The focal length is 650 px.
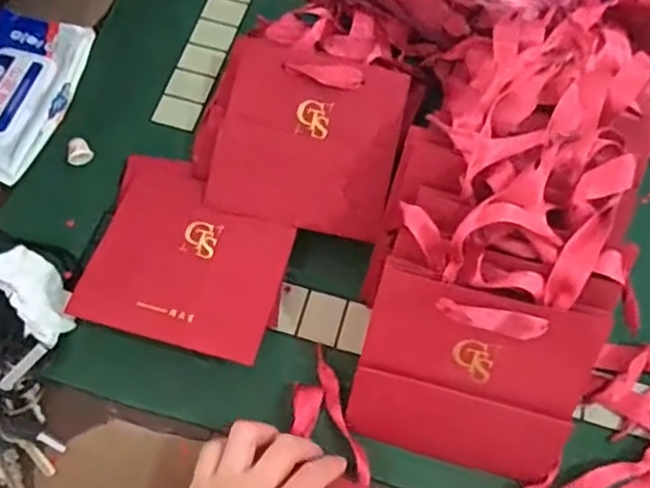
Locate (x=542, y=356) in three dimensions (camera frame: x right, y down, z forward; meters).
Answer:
(0.134, 0.069, 0.401)

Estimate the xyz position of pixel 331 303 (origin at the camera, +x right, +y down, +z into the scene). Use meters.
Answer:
(0.005, 0.046, 0.503)

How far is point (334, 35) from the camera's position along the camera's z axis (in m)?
0.56

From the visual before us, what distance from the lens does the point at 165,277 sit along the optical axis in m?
0.47

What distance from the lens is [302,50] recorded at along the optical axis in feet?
1.71

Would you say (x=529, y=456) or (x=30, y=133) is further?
(x=30, y=133)

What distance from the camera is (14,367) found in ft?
1.49

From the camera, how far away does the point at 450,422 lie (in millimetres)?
432

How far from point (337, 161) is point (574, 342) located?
222 millimetres

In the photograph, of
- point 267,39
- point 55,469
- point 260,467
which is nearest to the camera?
point 260,467

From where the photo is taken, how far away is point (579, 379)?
402 millimetres

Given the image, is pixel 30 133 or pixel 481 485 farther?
pixel 30 133

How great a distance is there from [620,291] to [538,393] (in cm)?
8.0

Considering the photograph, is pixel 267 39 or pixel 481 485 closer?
pixel 481 485

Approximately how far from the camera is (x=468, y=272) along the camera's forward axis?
0.39 m

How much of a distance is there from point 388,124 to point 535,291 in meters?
0.20

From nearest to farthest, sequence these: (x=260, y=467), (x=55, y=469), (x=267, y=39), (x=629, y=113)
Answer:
(x=260, y=467), (x=55, y=469), (x=629, y=113), (x=267, y=39)

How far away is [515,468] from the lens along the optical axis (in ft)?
1.42

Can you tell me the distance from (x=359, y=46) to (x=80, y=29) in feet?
0.83

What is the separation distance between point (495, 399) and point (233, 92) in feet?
0.99

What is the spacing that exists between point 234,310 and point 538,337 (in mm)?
208

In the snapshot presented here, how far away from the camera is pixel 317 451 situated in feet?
1.37

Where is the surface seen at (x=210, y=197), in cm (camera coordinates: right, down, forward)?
(-9.0, -3.7, 50.4)
